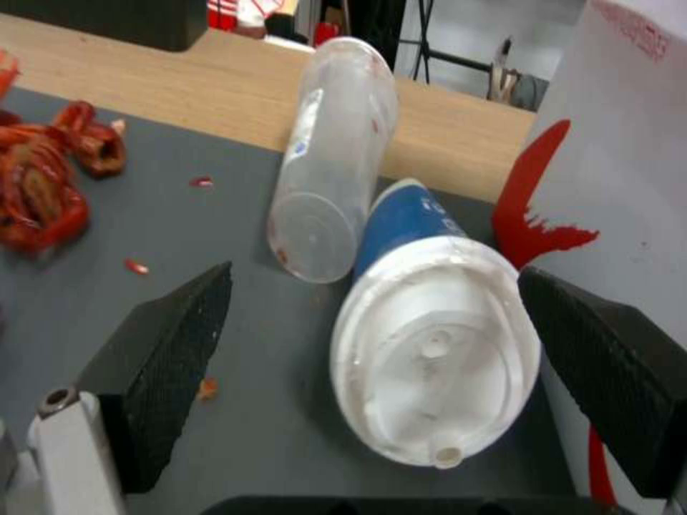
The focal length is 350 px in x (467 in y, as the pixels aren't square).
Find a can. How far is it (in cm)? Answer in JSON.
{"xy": [437, 347], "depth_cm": 13.6}
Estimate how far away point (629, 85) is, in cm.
16.0
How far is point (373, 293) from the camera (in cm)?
13.7
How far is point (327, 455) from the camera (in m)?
0.170
